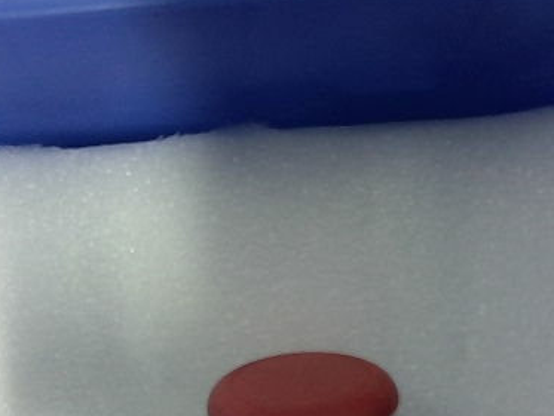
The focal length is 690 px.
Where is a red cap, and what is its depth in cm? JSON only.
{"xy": [296, 406], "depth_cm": 12.9}
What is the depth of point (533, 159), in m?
0.155
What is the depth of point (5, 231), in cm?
15.7
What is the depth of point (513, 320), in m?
0.158
